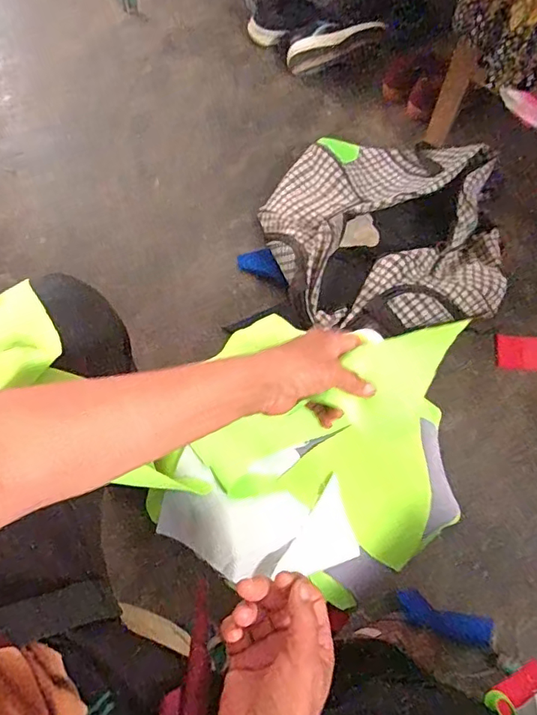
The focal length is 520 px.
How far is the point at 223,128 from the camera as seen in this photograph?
1273 millimetres

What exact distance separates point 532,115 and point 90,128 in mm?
992

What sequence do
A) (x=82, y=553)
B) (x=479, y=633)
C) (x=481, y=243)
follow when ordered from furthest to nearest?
(x=481, y=243)
(x=479, y=633)
(x=82, y=553)

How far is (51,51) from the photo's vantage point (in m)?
1.368

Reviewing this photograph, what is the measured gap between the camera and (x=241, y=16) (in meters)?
1.394

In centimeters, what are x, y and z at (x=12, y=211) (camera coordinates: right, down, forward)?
(-56.0, -31.9, 113.6)

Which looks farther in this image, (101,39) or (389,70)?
(101,39)

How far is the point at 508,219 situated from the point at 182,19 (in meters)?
1.006

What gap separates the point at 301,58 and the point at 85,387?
1247 millimetres

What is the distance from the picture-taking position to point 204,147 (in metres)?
1.249

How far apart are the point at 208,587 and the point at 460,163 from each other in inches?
36.67

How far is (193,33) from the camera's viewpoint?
1.387 m

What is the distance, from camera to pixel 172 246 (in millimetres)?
1109

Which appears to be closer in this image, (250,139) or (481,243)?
(481,243)

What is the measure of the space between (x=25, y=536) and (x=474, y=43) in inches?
39.29

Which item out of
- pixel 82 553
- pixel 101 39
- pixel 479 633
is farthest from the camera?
pixel 101 39

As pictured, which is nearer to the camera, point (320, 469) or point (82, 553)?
point (82, 553)

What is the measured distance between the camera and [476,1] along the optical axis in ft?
2.763

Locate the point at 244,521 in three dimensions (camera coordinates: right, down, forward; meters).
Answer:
(-0.025, 0.171, 0.542)

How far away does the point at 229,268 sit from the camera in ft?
3.495

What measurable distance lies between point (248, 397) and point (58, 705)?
24.2 cm

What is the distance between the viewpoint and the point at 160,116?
4.307ft

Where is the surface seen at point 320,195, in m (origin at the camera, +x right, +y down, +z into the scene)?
(0.108, -0.335, 1.079)
